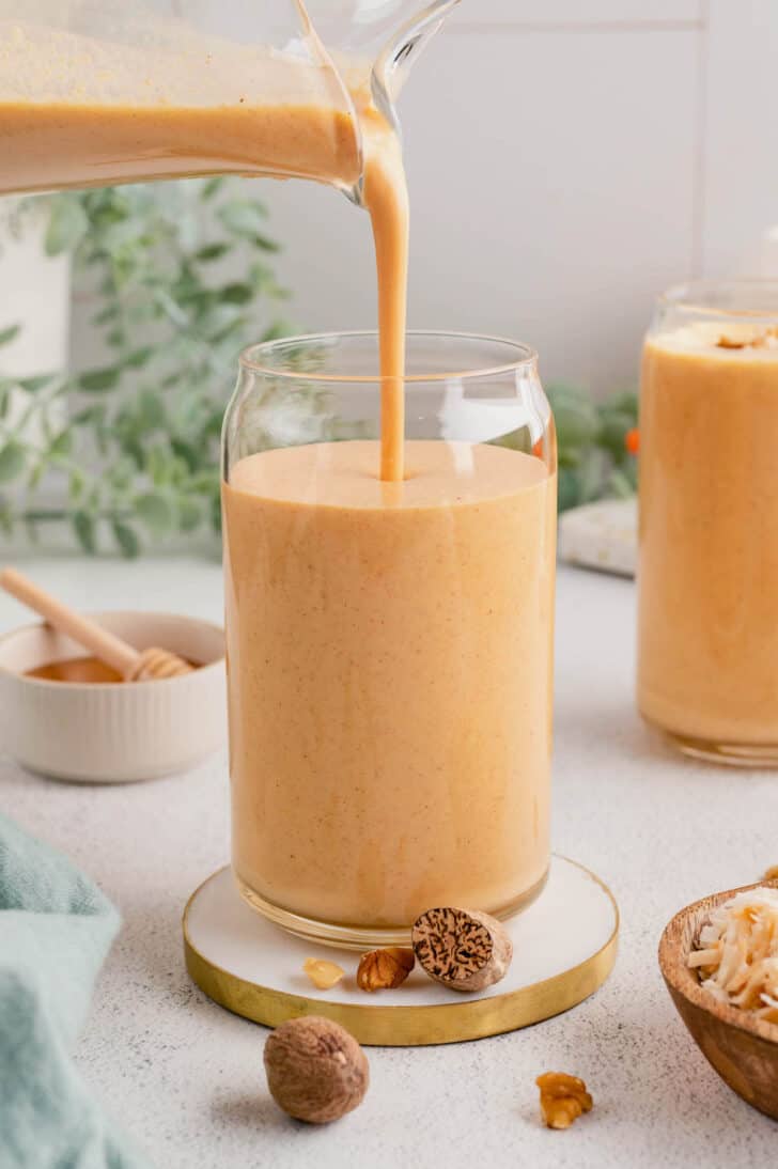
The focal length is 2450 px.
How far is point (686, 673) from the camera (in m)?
0.694
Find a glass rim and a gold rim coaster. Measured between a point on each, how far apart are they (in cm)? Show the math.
Glass rim: at (374, 377), depth ≈ 52.5 cm
Gold rim coaster: at (421, 1003), depth ≈ 53.7 cm
Offset in the image plane ≈ 13.7 cm
Depth offset = 53.7 - 52.5 = 1.2 cm
Total distance = sqrt(offset in the image plane^2 + depth offset^2) = sqrt(13.7^2 + 1.2^2) = 13.8 cm
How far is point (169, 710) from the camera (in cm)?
67.1
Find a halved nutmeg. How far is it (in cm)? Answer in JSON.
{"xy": [461, 947], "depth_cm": 53.7}
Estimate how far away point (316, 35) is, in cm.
53.6
